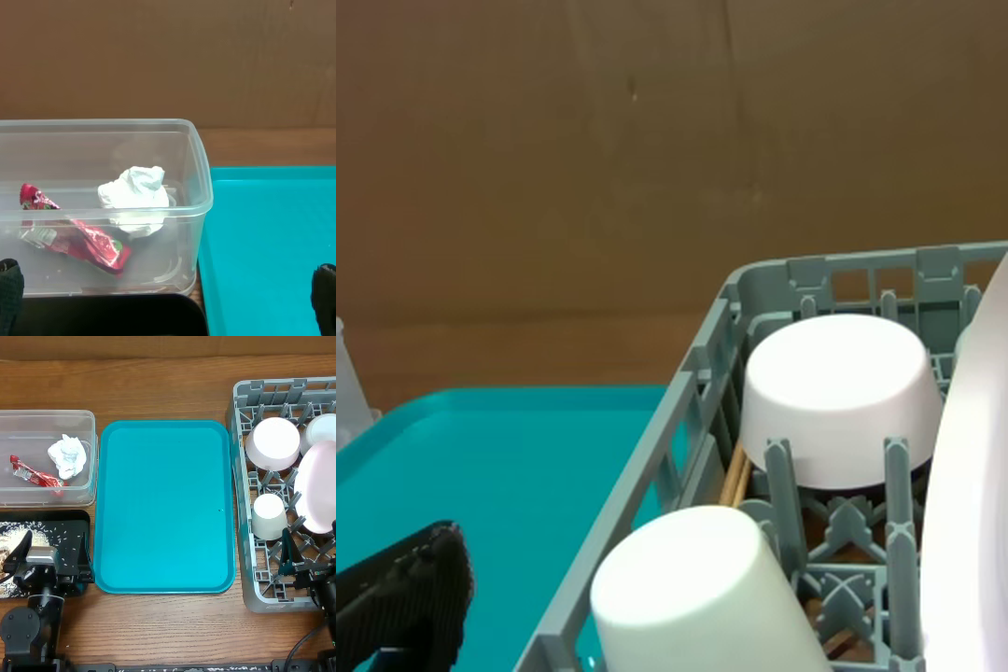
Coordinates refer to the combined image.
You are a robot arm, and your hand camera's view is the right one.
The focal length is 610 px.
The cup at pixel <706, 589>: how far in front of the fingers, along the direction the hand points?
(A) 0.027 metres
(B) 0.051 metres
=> B
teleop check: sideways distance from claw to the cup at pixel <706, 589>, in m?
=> 0.014 metres to the left
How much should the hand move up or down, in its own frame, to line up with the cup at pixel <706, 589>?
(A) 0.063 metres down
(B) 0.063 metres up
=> A
